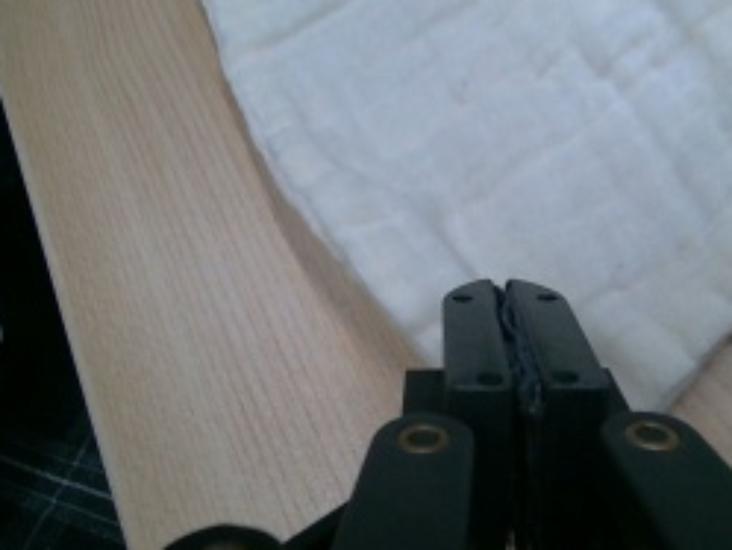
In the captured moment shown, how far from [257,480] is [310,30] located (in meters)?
0.109

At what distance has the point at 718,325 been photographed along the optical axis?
10.7cm

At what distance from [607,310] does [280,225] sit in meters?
0.072

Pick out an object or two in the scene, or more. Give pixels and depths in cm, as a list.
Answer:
- cloth [589,127]: 13.0 cm

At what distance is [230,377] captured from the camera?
0.133 meters

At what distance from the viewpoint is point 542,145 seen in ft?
0.433

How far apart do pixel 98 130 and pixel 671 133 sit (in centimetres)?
13.8

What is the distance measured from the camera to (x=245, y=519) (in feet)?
0.394

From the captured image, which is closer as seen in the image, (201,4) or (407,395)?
(407,395)

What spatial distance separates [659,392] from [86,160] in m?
0.144

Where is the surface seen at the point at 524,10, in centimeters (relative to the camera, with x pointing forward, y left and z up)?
(14.7, -3.7, 6.2)

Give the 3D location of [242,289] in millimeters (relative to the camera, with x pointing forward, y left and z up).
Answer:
(140, 26, -3)

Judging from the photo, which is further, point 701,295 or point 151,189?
point 151,189

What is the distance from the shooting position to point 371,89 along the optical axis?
0.496 ft

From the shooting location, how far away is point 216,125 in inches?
6.33

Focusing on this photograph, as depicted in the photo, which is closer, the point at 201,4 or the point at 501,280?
the point at 501,280

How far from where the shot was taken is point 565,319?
85mm

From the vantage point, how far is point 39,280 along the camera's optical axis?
0.793 ft
